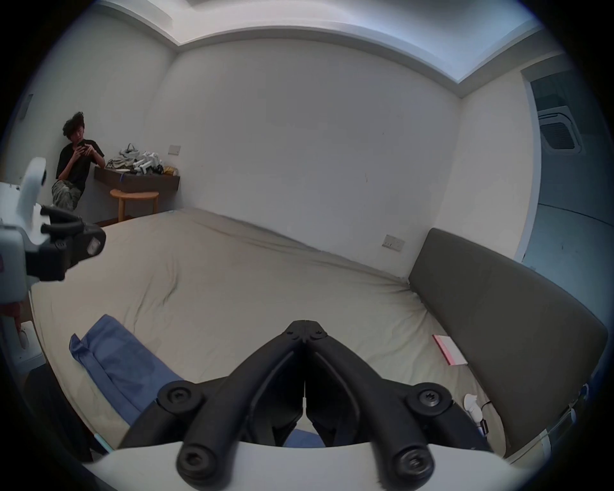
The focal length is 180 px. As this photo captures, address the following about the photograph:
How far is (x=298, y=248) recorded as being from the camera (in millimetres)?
1294

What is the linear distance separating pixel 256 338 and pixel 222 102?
1.82 meters

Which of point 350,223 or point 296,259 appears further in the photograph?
point 350,223

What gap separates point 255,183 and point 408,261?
1401 millimetres

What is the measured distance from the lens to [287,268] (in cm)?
95.3

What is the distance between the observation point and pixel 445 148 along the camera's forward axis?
1.09 metres

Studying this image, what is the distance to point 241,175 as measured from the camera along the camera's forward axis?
134.5cm

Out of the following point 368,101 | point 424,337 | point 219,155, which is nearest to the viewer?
point 424,337

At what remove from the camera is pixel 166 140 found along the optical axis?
4.291 ft

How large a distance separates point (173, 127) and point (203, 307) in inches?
75.68

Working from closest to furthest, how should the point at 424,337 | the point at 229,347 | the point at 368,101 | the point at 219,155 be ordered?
the point at 229,347 < the point at 424,337 < the point at 368,101 < the point at 219,155

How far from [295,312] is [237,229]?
85.2 centimetres

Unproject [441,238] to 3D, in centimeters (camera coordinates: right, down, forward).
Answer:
(95.9, -5.1, 106.4)

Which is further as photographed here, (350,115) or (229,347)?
(350,115)

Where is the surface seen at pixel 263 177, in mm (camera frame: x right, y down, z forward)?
(-342, -536, 1335)

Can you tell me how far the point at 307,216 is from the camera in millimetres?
1383

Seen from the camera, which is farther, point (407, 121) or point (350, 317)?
point (407, 121)

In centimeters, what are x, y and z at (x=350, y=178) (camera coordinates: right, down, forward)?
(32.6, -50.5, 127.1)

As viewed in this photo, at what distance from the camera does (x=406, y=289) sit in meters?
1.20

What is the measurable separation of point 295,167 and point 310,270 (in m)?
0.79

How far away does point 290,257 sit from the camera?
3.615 feet

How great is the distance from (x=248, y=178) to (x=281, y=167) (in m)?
0.28

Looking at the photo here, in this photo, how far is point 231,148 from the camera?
4.238 ft
